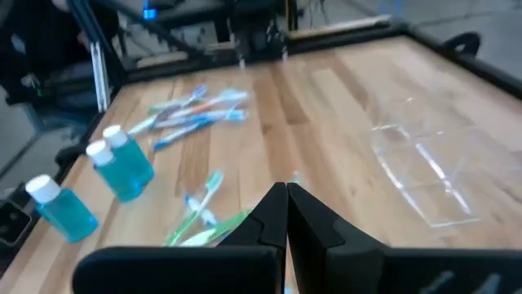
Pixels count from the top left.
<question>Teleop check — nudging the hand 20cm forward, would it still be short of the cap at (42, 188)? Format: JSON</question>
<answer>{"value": false}</answer>
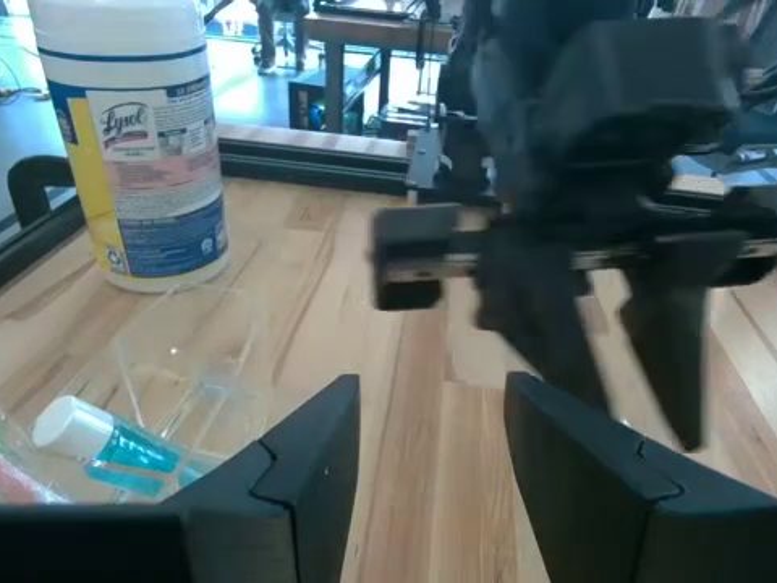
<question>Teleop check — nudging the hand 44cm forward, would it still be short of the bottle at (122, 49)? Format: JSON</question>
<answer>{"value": false}</answer>
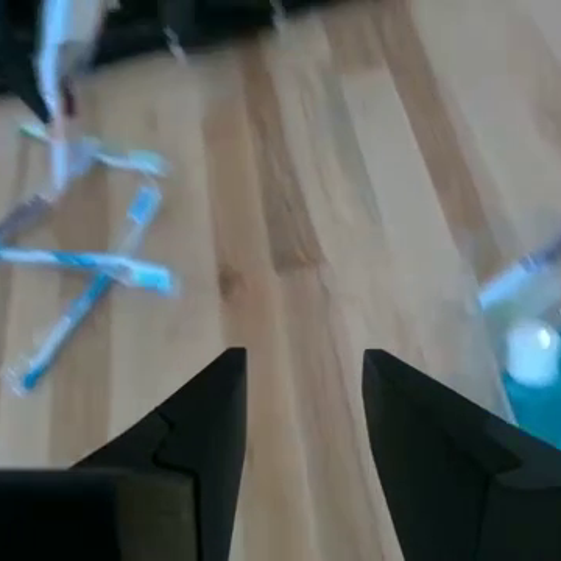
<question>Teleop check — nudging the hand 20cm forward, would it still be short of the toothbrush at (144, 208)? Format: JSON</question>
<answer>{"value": true}</answer>
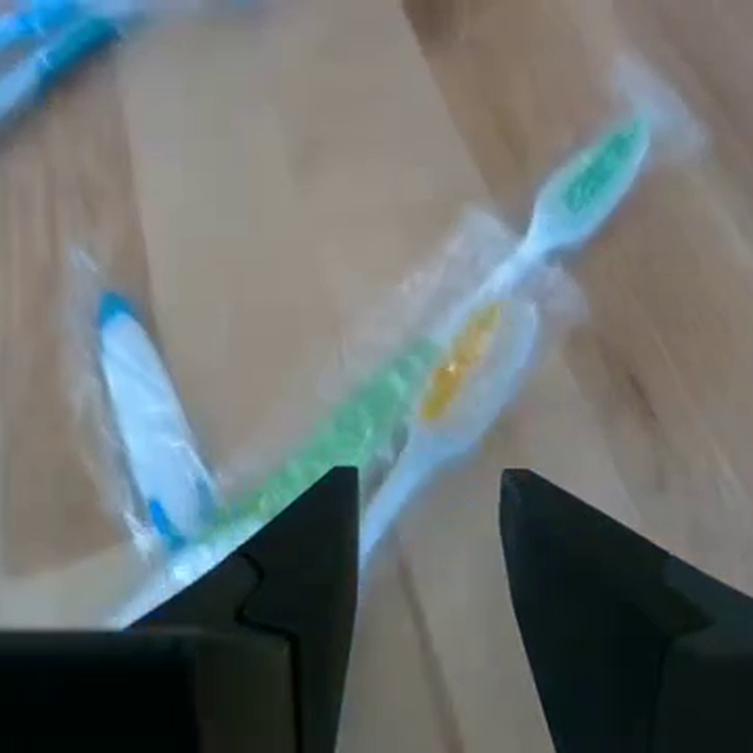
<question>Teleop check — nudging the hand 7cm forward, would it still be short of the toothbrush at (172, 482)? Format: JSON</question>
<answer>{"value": false}</answer>
